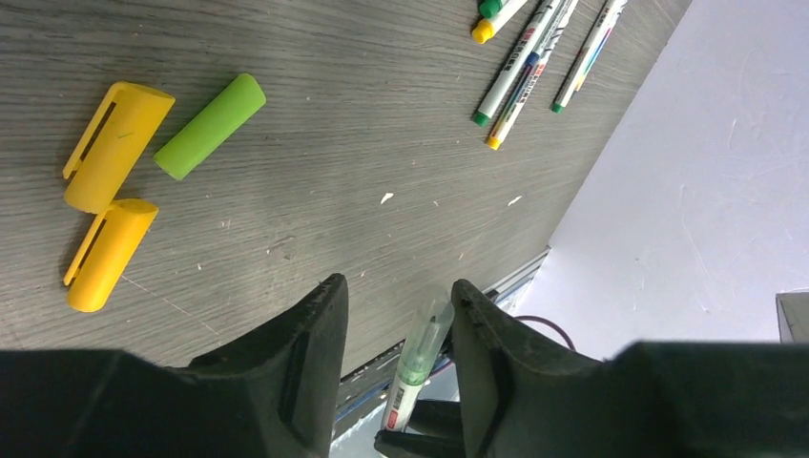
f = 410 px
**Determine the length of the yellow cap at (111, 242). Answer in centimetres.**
4.2cm

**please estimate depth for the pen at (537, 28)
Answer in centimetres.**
25.9cm

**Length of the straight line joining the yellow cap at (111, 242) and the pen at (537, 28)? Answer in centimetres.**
25.7cm

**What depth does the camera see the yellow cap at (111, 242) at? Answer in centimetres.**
13.2cm

